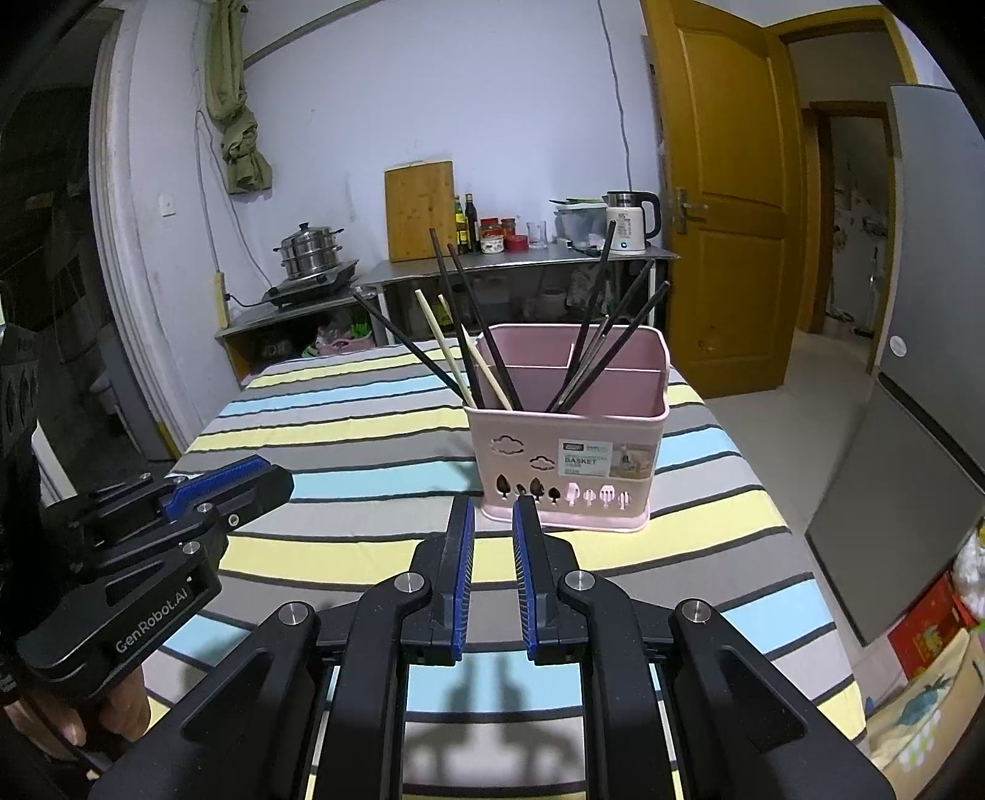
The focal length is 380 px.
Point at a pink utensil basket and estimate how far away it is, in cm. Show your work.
Position in the image: (586, 465)
Edge pixels: (470, 425), (662, 429)
Size in the image = √((662 − 470)² + (429 − 425)²) = 192 px
Physical size ≈ 13.6 cm
Distance from the camera = focal length × physical size ÷ size in the image = 380 × 13.6 ÷ 192 = 26.9 cm
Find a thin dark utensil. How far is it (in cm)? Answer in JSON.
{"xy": [490, 343], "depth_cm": 29.1}
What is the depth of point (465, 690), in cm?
19.1
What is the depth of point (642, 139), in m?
1.319
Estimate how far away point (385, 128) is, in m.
1.293
